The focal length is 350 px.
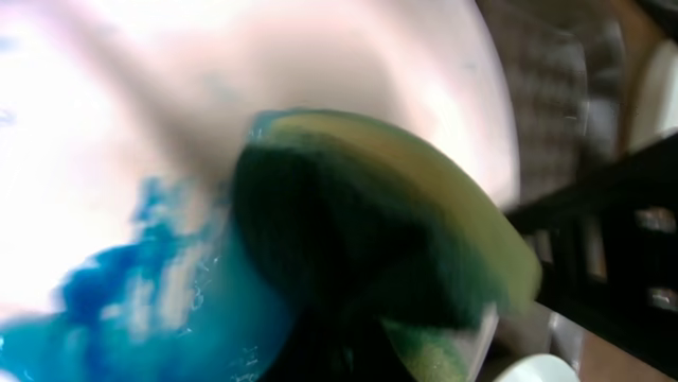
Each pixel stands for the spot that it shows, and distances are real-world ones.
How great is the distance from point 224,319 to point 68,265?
0.036 metres

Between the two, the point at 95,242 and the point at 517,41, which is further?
the point at 517,41

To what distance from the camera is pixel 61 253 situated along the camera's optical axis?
2.75 inches

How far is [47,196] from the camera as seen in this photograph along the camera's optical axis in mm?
69

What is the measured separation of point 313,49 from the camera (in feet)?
0.325

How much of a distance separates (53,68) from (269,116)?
0.045 m

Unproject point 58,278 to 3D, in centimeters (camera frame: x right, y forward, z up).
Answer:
(-5.7, 6.9, -1.8)

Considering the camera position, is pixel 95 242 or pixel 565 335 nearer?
pixel 95 242

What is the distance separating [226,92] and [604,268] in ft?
0.387

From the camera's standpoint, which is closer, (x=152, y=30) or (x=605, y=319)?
(x=152, y=30)

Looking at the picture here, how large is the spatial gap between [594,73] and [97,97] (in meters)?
0.264

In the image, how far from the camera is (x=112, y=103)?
2.87 inches

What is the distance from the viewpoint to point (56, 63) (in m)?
0.067

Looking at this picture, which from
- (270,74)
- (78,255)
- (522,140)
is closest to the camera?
(78,255)

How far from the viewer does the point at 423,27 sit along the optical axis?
123 millimetres

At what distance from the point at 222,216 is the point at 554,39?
0.192 meters

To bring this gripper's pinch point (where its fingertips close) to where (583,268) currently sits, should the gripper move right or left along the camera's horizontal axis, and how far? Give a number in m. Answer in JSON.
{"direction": "right", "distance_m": 0.077}

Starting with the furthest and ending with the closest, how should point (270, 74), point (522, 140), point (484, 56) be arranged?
point (522, 140)
point (484, 56)
point (270, 74)

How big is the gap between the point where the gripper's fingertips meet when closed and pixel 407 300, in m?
0.023

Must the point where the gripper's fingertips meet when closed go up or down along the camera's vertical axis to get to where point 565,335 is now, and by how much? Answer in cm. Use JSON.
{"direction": "down", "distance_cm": 7.1}

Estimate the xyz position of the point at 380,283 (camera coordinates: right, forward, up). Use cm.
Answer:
(1.0, 8.4, -2.3)

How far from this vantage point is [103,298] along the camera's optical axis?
7.4 cm

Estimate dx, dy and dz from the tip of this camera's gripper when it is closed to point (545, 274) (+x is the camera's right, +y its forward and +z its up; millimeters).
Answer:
(71, 21, 6)

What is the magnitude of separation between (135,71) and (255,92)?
27 mm

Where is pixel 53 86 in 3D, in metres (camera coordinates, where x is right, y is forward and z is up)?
(-0.056, 0.067, 0.021)

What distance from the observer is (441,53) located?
0.131 m

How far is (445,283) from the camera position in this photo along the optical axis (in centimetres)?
8.0
